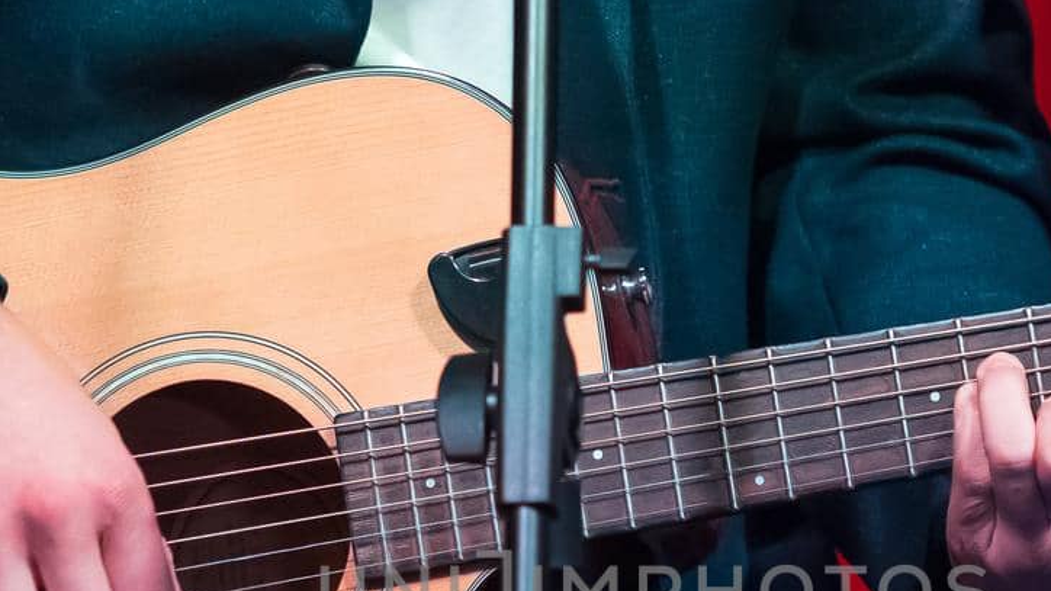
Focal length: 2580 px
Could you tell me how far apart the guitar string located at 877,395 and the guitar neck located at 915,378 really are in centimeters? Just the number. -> 1.5
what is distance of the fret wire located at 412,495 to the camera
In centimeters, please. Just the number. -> 88.9
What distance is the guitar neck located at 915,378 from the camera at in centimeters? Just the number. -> 91.3
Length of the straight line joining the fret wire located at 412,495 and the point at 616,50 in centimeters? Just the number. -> 19.6
